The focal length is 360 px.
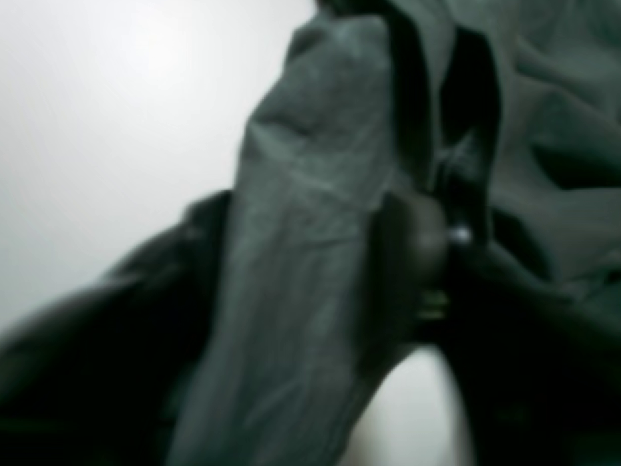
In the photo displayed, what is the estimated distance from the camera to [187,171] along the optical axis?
118 mm

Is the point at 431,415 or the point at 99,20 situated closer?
the point at 99,20

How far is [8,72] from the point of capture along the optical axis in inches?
3.87

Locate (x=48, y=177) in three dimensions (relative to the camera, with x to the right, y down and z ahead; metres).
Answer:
(-0.075, -0.016, 0.104)

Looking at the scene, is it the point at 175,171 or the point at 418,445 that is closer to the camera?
the point at 175,171

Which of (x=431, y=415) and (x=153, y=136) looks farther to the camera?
(x=431, y=415)

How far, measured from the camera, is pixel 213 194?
11.8cm

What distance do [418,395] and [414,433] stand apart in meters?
0.017

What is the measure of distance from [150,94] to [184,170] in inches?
0.97

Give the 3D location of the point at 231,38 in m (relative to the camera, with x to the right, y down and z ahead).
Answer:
(-0.026, -0.065, 0.121)

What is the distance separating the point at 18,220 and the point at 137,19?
0.068 m

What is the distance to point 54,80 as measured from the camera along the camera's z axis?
102mm

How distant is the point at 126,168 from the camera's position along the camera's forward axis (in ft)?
0.365

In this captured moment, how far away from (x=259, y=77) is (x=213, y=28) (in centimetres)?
2.1

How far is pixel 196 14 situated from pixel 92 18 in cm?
3.0

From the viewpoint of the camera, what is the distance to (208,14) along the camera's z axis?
119 millimetres

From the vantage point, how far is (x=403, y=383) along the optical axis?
0.528 ft

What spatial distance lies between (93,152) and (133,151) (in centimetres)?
1.1

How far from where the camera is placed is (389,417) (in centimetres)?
15.8

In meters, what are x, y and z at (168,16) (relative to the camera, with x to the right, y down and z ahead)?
(-0.045, -0.068, 0.114)

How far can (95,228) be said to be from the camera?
10.9 cm
